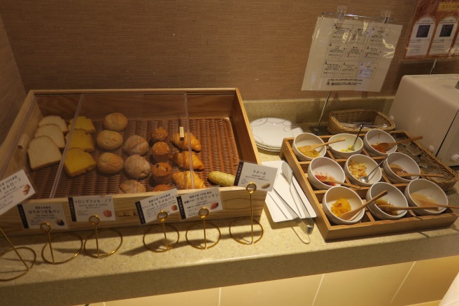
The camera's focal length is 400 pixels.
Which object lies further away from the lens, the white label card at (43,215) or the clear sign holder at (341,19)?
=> clear sign holder
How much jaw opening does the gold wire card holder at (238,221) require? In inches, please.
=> 2.3
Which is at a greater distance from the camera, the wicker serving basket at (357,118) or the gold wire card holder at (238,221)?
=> wicker serving basket
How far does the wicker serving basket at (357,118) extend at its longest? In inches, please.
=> 7.1
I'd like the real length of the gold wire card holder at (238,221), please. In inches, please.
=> 4.9
